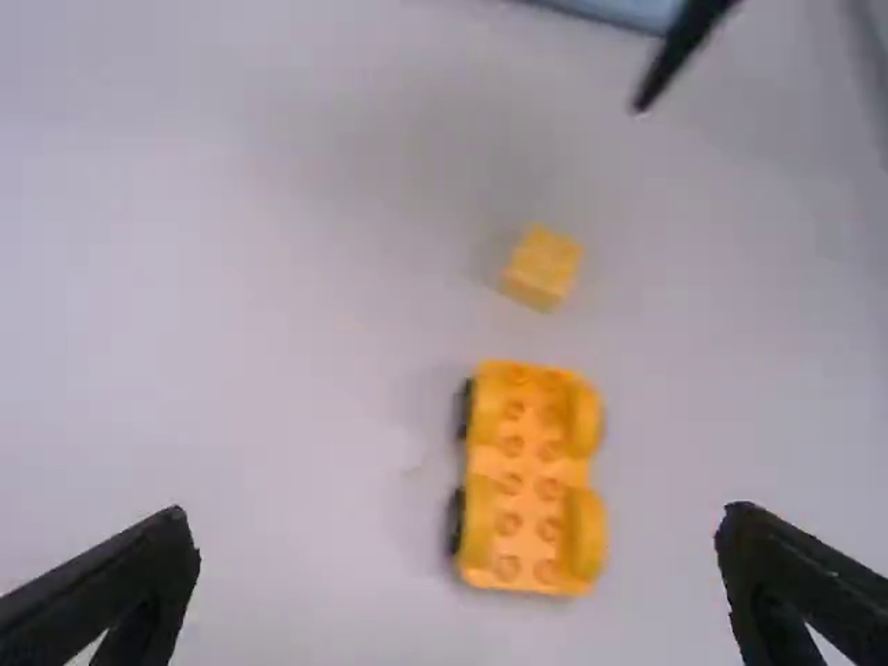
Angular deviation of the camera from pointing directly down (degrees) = 29
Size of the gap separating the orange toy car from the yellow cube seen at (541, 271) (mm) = 44
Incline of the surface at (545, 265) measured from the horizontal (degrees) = 3
